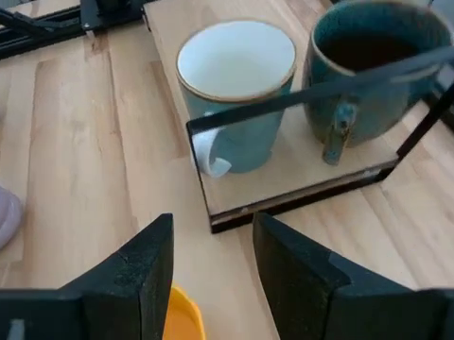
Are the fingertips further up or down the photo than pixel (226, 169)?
Down.
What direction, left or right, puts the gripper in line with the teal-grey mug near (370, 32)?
Right.
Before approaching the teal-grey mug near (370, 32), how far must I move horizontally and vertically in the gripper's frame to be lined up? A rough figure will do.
Right by 6 in / up by 3 in.
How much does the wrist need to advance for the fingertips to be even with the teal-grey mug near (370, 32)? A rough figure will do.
About 8 in.
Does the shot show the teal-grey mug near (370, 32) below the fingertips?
No.
